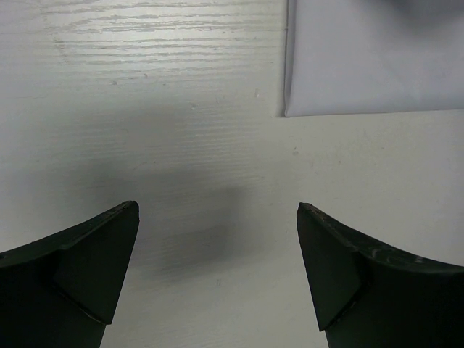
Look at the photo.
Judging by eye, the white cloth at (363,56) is 8.0 inches from the camera.
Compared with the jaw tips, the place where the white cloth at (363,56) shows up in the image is higher.
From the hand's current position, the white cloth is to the right.
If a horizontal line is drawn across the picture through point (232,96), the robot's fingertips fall below it.
